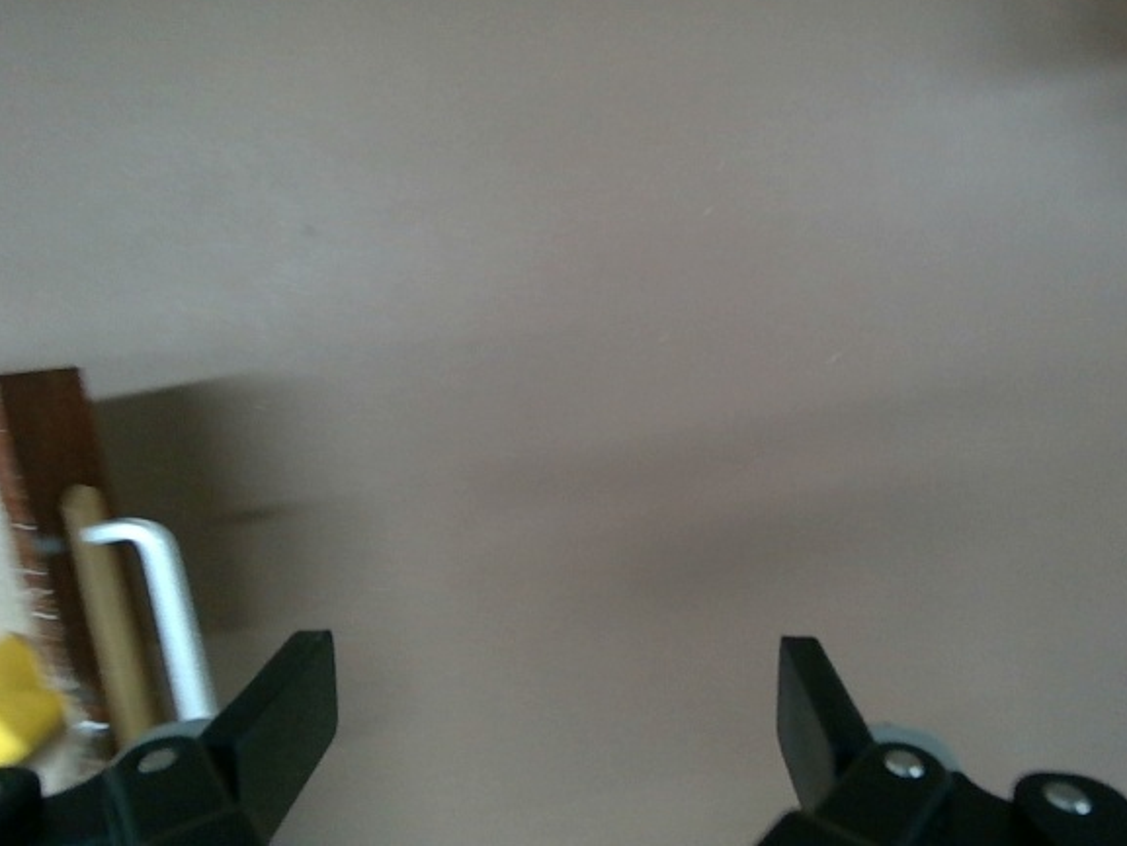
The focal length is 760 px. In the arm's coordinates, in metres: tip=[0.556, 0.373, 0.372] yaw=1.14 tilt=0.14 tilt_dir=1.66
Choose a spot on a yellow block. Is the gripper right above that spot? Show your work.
Yellow block: at (20, 708)
Where the gripper would land: (531, 439)
Offset right in the picture: about -0.249 m
Offset up in the picture: about -0.102 m
Picture right, in the arm's axes = (cos(yaw), sin(yaw)) = (cos(1.14), sin(1.14)) = (0.418, 0.909)
Picture up, in the arm's axes = (-sin(yaw), cos(yaw)) = (-0.909, 0.418)
Move = offset right * picture right + offset up * picture up = -0.249 * (0.418, 0.909) + (-0.102) * (-0.909, 0.418) = (-0.011, -0.269) m
Target = tip + move = (0.556, 0.373) + (-0.011, -0.269) = (0.545, 0.104) m
Distance to move = sqrt((-0.011)^2 + (-0.269)^2) = 0.269 m
Lined up (within 0.02 m)? 0.269 >= 0.02, so no
